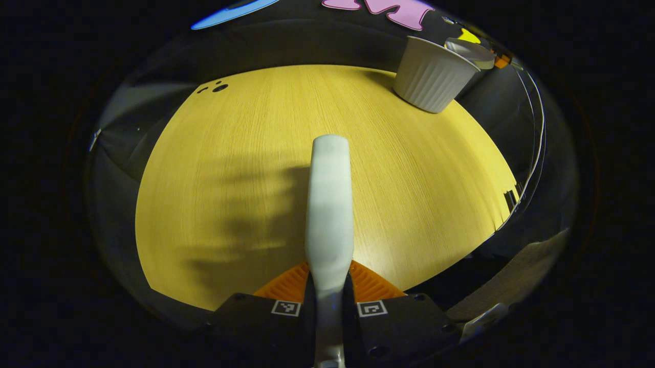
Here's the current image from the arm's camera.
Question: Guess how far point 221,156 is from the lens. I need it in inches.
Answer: 9.1 inches

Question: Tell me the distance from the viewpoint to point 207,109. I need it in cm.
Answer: 28.7 centimetres

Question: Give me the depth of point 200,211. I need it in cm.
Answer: 18.8 centimetres

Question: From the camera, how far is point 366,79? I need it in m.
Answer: 0.397 metres

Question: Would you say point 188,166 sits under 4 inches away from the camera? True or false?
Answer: False

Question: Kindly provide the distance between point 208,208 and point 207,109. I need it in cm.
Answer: 30.0 centimetres

